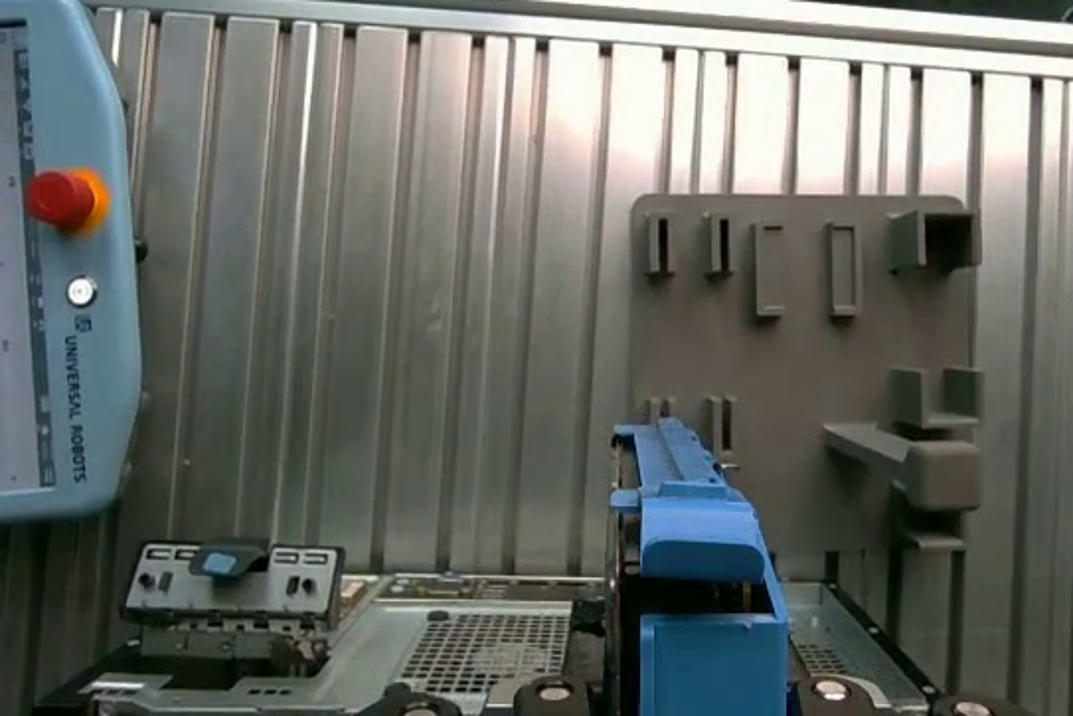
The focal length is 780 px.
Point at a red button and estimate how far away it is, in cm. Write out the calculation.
Pixel: (60, 198)
Endpoints: (50, 224), (70, 173)
Size in the image = sqrt((70 - 50)^2 + (224 - 173)^2) = 55 px
Physical size ≈ 2.9 cm
Distance from the camera = focal length * physical size / size in the image = 780 * 2.9 / 55 = 41.1 cm
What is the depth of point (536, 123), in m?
0.49
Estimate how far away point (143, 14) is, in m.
0.47
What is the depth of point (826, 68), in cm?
49.4
